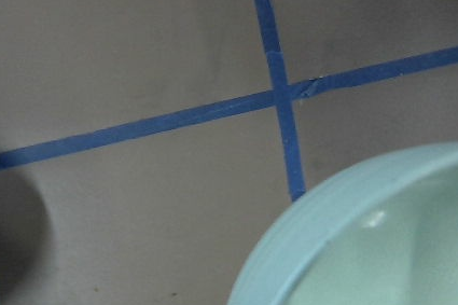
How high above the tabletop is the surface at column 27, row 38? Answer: about 0.0 cm
